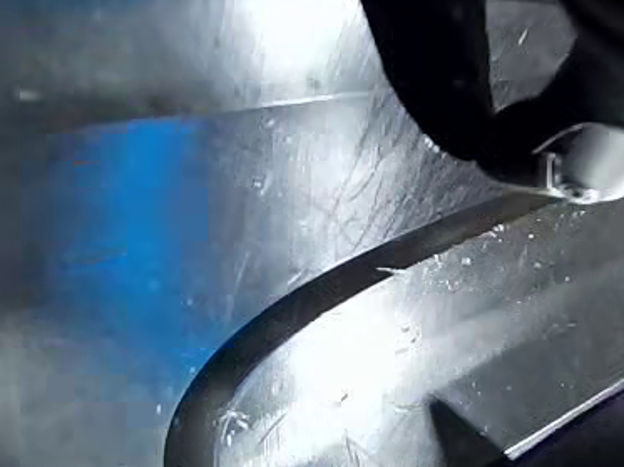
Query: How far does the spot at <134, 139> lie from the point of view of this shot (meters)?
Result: It's roughly 0.081 m from the lens.
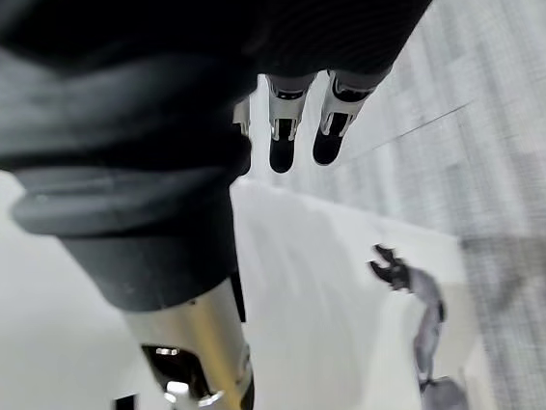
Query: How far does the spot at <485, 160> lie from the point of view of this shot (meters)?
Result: It's roughly 0.520 m from the lens.
